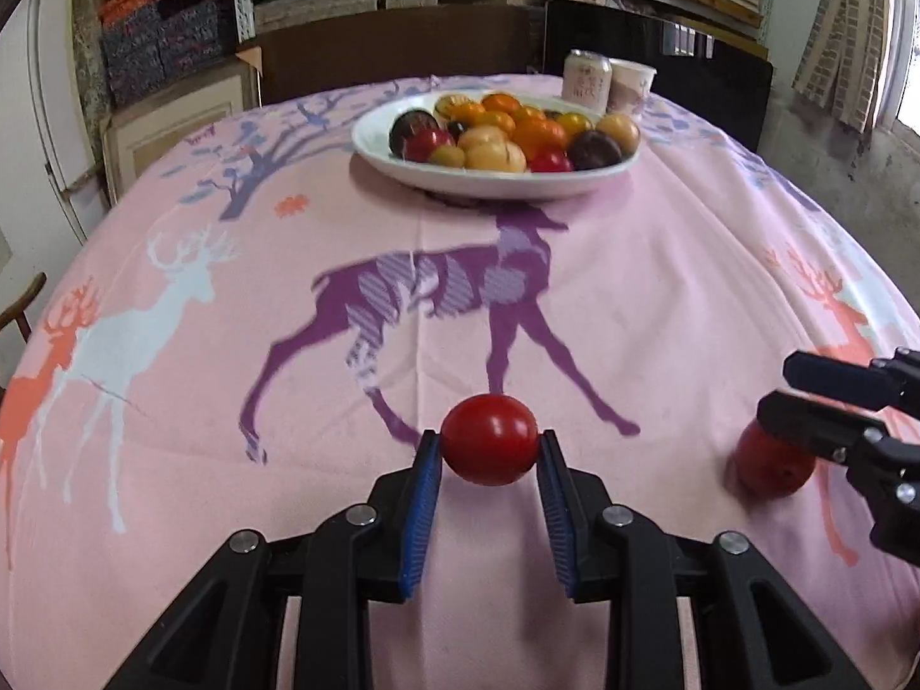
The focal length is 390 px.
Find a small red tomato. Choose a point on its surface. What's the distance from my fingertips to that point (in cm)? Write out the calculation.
Where the fingertips would meet: at (486, 449), depth ≈ 13.1 cm
Small red tomato: at (487, 433), depth ≈ 10.7 cm
Ahead = object depth - fingertip depth = 10.7 - 13.1 = -2.4 cm
Right of the fingertips ≈ 0.0 cm
Down from the fingertips ≈ -1.1 cm
Straight-line distance = sqrt(ahead^2 + right^2 + down^2) = sqrt((-2.4)^2 + 0.0^2 + (-1.1)^2) = 2.6 cm
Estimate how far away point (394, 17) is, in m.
0.805
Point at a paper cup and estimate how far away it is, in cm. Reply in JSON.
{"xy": [632, 79], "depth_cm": 41.2}
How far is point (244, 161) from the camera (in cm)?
33.5
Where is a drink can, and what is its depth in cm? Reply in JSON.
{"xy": [586, 71], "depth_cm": 39.8}
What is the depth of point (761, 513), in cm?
12.9
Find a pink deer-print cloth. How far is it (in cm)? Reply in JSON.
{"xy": [259, 333], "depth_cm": 18.3}
